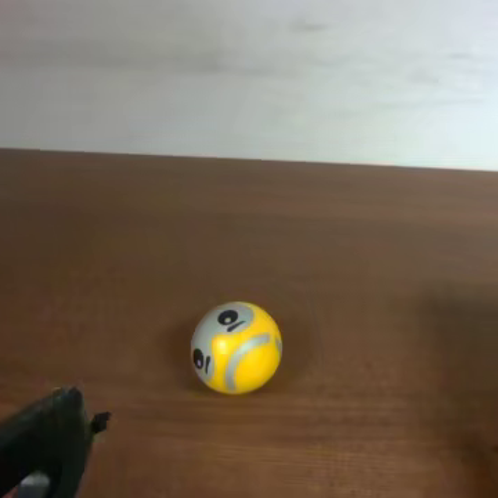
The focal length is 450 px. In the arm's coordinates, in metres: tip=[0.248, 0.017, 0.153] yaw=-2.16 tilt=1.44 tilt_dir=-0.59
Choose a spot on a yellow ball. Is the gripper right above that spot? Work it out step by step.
Yellow ball: at (237, 338)
Spot straight below the gripper: below the image
Error right in the image ~ -0.039 m
Error up in the image ~ 0.138 m
Image right, in the arm's axes = (cos(yaw), sin(yaw)) = (cos(-2.16), sin(-2.16)) = (-0.556, -0.831)
Image up, in the arm's axes = (-sin(yaw), cos(yaw)) = (0.831, -0.556)
Move = error right * image right + error up * image up = -0.039 * (-0.556, -0.831) + 0.138 * (0.831, -0.556) = (0.136, -0.044) m
New position = tip + move = (0.248, 0.017) + (0.136, -0.044) = (0.384, -0.027) m
Distance to move = sqrt(0.136**2 + (-0.044)**2) = 0.143 m
Lined up (within 0.02 m)? 0.143 >= 0.02, so no
